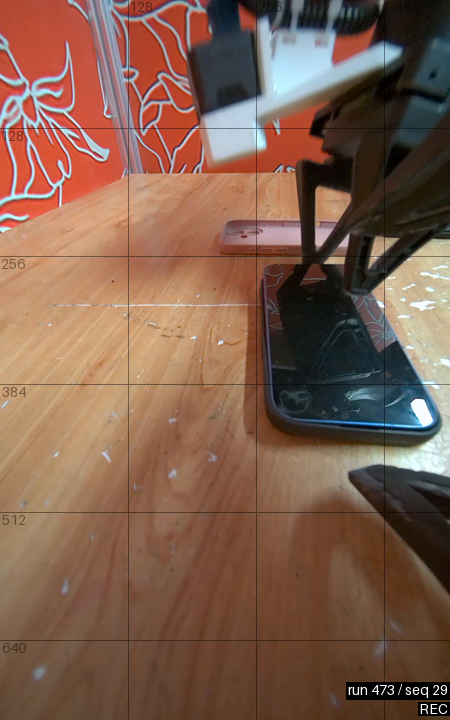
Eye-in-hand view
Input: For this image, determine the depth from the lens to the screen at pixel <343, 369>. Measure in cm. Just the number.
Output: 13.9
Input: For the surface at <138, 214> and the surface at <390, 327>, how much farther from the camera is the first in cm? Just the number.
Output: 22.7
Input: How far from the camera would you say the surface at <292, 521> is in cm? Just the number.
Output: 9.9
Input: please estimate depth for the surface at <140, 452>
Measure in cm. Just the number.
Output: 12.1
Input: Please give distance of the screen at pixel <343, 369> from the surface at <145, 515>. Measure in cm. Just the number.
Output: 11.5
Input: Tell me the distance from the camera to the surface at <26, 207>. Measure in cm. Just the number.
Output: 42.7
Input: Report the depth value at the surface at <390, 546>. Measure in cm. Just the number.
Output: 9.2
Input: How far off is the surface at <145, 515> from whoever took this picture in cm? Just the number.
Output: 10.2
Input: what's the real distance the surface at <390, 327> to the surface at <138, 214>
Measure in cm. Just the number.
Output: 37.2
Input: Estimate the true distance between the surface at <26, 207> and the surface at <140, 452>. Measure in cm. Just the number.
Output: 50.2
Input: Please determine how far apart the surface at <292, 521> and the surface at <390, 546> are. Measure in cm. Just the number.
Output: 3.3
